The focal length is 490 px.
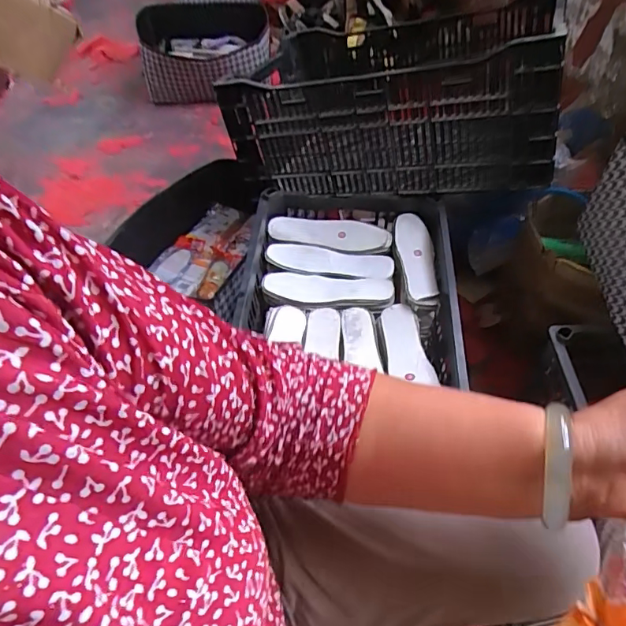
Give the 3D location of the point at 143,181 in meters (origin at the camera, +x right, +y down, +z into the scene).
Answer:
(-0.527, -0.405, 1.610)

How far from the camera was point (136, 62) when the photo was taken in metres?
2.318

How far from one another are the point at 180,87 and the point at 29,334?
1979mm

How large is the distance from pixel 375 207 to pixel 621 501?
78.8cm

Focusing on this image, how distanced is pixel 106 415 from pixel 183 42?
2.246 metres

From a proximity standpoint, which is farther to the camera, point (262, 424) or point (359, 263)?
point (359, 263)

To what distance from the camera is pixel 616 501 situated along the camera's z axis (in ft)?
0.836

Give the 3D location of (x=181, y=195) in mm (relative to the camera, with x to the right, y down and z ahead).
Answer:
(-333, -298, 1312)

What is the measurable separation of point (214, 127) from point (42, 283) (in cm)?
172.6

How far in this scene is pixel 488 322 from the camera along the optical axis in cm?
105.8

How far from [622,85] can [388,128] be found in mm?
632

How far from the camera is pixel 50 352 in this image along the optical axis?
0.187 m

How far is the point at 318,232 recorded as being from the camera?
3.146 ft

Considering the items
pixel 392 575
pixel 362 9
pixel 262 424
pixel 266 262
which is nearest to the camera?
pixel 262 424

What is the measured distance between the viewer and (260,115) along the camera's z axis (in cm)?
99.6

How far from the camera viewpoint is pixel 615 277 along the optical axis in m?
0.695

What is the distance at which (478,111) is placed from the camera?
0.795 metres

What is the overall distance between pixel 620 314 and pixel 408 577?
55.2cm

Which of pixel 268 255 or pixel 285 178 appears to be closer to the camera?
pixel 268 255

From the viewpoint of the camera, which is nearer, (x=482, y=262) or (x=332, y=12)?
(x=482, y=262)

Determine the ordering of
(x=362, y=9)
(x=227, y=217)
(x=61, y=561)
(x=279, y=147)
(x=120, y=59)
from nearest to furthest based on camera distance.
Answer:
(x=61, y=561), (x=279, y=147), (x=227, y=217), (x=362, y=9), (x=120, y=59)

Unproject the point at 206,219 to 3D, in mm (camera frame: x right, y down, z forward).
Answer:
(-272, -237, 1310)

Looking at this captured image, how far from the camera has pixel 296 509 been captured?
1.255ft
